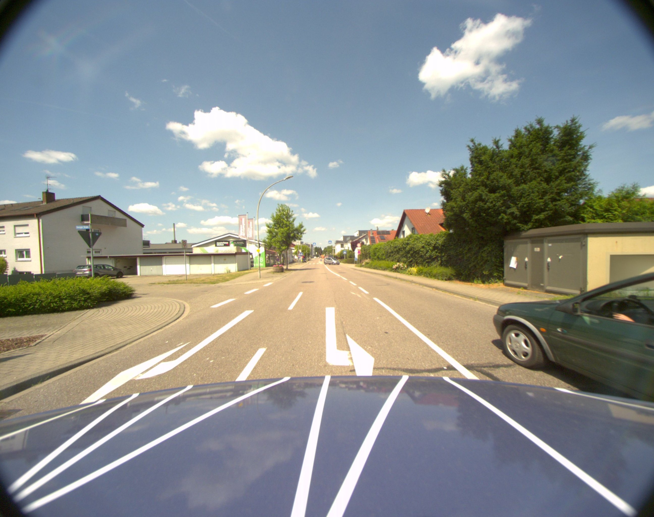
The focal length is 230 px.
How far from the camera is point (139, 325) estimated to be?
6.23 m

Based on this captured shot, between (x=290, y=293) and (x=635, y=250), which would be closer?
(x=635, y=250)

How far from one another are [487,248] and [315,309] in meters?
8.42

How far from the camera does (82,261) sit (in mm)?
28991

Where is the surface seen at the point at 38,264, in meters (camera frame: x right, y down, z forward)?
(-32.89, 0.42, 26.11)

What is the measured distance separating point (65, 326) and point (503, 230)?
15.0m

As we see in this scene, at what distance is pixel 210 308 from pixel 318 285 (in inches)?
256

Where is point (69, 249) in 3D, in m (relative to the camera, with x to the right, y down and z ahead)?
(-31.32, -1.43, 27.77)

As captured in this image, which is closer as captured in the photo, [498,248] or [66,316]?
[66,316]

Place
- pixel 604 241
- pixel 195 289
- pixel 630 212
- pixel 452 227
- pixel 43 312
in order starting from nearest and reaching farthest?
pixel 604 241 < pixel 43 312 < pixel 630 212 < pixel 452 227 < pixel 195 289

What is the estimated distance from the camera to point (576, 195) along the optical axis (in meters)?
8.36

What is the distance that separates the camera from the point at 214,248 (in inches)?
1289

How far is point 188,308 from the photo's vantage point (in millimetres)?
8531

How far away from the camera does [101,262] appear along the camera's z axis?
26.2 m

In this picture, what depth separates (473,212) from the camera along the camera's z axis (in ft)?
31.3

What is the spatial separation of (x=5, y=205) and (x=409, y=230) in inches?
2381

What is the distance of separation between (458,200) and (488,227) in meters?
1.74

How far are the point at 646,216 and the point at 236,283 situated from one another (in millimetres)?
19701

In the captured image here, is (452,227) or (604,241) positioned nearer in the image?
(604,241)

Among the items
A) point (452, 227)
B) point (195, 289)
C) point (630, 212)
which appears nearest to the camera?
point (630, 212)

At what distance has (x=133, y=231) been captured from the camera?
3504 centimetres

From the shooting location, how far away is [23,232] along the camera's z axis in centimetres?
2661

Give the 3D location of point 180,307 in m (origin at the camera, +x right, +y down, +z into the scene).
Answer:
(-5.49, 1.74, 8.52)
